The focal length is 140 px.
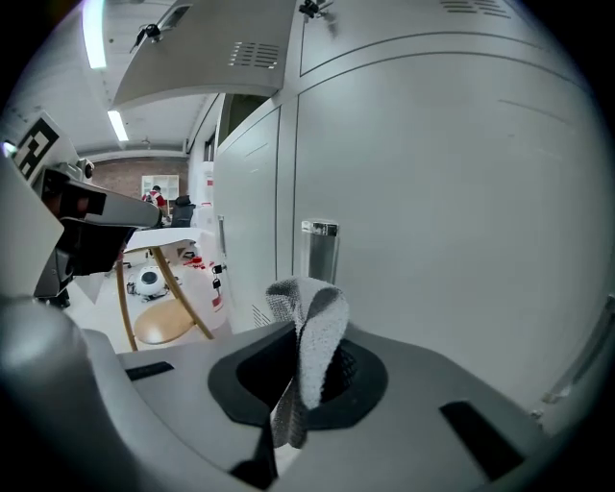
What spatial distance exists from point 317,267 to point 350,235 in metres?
0.048

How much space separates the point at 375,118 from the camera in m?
0.082

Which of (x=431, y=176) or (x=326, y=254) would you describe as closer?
(x=431, y=176)

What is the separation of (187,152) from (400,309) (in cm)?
480.3

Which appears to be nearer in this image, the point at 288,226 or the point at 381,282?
the point at 381,282

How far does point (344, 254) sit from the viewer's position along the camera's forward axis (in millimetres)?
122

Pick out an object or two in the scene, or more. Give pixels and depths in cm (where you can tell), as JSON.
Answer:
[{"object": "cloth", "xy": [312, 331]}, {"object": "door handle", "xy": [318, 251], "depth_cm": 13.9}]

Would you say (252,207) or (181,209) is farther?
(181,209)

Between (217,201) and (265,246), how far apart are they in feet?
0.751

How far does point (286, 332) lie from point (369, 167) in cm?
13.0

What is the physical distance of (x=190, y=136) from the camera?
8.052ft

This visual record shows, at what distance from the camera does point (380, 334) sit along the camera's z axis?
0.110m

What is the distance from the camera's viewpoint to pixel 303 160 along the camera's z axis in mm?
132

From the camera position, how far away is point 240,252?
0.261m

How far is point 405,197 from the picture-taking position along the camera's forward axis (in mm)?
84

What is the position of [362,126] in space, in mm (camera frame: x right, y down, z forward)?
(43, -94, 89)

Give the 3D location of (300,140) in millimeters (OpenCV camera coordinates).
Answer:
(-8, -110, 130)

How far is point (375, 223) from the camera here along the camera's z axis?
10.1 cm
